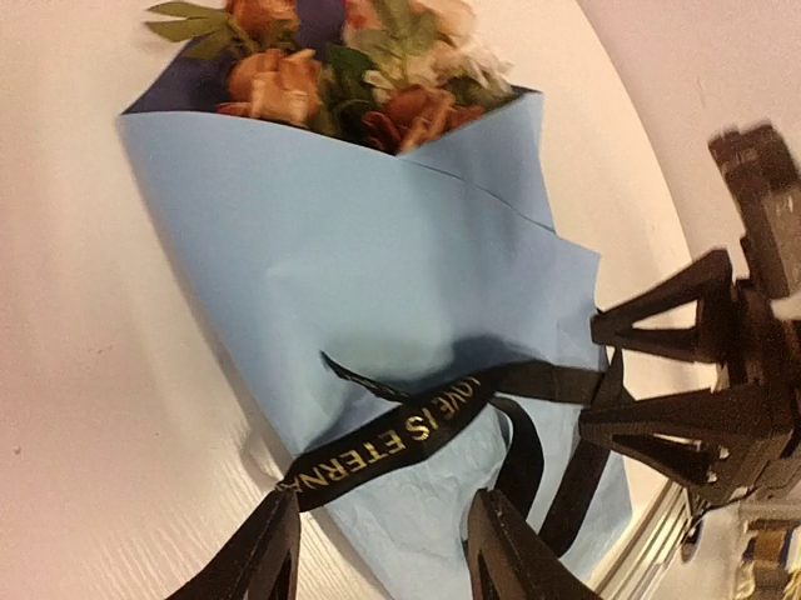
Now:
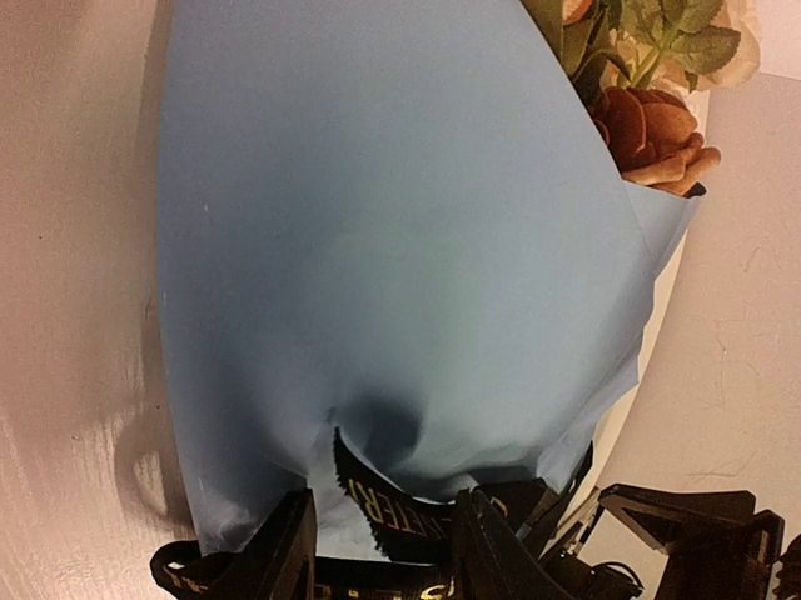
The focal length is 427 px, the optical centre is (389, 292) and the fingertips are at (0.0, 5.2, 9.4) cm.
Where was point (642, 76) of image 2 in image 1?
[406, 80]
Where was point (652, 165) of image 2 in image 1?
[406, 136]
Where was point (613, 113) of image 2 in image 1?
[380, 125]
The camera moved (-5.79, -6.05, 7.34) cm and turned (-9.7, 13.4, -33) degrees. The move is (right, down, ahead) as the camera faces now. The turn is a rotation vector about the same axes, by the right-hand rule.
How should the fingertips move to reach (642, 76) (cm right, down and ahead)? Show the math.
Same point in image 1: (406, 80)
Lens distortion: too large to triangulate
Depth by eye ≈ 12.4 cm
Right of the camera ≈ 9.3 cm
Down from the camera ≈ -7.9 cm
From the fingertips = (right, down, depth) - fingertips = (9.3, -7.9, 12.4) - (0.0, 5.2, 9.4) = (9.3, -13.1, 3.0) cm
Between the fingers? no
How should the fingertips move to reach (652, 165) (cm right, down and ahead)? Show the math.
Same point in image 1: (406, 136)
Lens distortion: too large to triangulate
Depth by eye ≈ 9.7 cm
Right of the camera ≈ 7.1 cm
Down from the camera ≈ -3.4 cm
From the fingertips = (right, down, depth) - fingertips = (7.1, -3.4, 9.7) - (0.0, 5.2, 9.4) = (7.1, -8.6, 0.3) cm
Between the fingers? no
